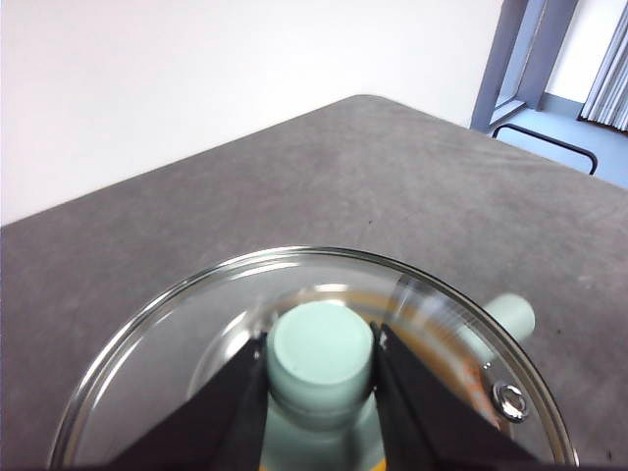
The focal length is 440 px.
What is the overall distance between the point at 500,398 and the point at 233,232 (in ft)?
1.405

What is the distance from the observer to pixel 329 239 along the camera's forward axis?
1.784 feet

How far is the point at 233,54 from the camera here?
648 millimetres

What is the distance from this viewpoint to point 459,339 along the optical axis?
166mm

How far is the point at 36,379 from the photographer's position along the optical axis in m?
0.368

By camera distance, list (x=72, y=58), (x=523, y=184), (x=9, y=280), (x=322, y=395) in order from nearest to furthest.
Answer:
(x=322, y=395), (x=9, y=280), (x=72, y=58), (x=523, y=184)

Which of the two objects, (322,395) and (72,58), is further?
(72,58)

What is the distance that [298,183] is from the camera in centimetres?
63.7

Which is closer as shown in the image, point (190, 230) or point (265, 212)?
point (190, 230)

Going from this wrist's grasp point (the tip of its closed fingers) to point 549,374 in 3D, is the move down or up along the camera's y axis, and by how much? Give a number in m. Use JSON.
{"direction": "down", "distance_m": 0.098}

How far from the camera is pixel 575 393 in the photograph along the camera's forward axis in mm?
399

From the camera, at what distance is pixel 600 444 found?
363mm

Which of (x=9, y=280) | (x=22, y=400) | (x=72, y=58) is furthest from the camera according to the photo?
(x=72, y=58)

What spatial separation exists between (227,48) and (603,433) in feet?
2.049

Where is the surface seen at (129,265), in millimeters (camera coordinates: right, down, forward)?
(-207, 32, 481)

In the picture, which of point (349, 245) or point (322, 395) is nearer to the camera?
point (322, 395)

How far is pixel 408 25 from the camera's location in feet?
3.115

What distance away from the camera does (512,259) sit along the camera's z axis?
0.540 metres

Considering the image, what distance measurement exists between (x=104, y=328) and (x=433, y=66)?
0.988 metres

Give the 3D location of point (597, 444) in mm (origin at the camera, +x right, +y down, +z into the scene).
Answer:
(224, 170, 362)

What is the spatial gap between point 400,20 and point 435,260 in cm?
61.3

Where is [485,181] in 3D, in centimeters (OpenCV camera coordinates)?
(25.0, -8.4, 68.1)

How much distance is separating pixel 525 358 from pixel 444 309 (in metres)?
0.032

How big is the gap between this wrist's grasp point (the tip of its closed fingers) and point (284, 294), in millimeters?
58

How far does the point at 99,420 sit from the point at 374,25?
87.3 centimetres

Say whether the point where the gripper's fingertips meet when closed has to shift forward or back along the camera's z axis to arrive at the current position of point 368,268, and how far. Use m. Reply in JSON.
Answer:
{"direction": "forward", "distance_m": 0.063}

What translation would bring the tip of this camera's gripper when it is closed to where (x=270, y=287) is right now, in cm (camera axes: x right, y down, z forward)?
(-2.2, -0.8, 5.7)
